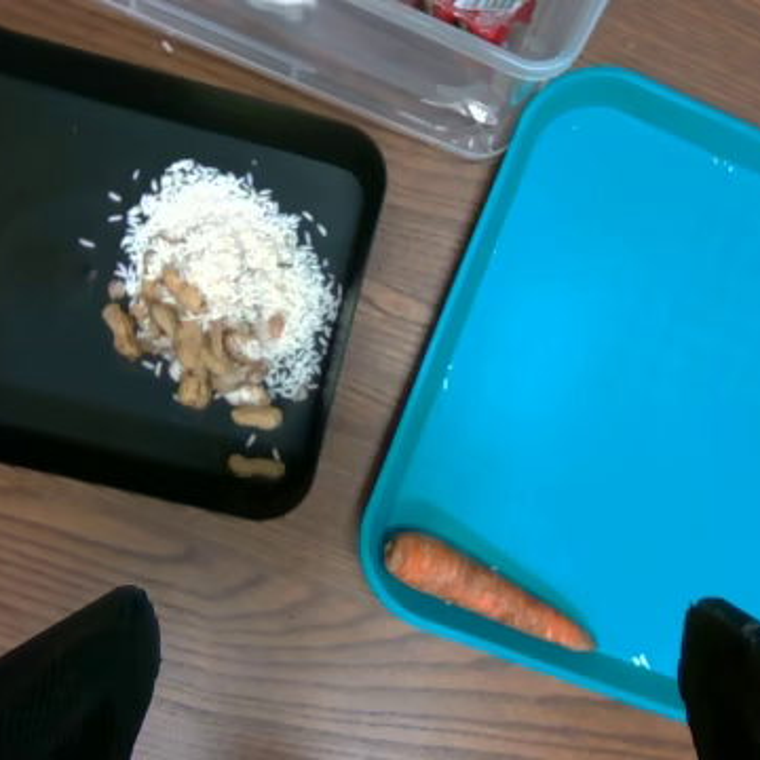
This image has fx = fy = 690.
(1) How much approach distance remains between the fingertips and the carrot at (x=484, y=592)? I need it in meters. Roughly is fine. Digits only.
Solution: 0.19
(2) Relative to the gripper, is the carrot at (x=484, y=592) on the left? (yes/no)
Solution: no
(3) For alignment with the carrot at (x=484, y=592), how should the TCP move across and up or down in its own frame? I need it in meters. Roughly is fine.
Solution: 0.03 right / 0.17 down
